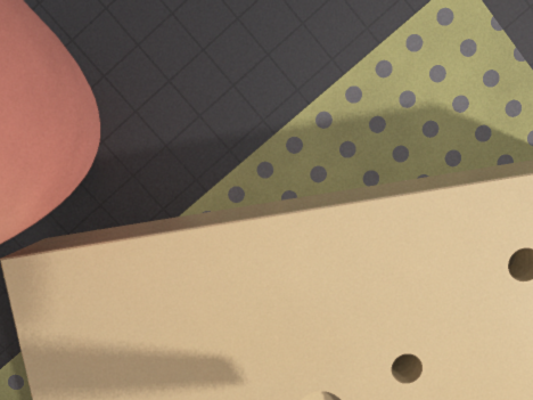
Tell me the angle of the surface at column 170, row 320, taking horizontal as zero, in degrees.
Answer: 0°.
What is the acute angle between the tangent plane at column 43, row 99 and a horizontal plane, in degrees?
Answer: 89°.
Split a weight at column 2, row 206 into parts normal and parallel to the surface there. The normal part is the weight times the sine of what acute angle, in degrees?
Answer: 1°.
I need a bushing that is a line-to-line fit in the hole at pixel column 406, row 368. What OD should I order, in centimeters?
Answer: 1.0 centimeters.
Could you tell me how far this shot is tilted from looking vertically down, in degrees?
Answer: 7°.
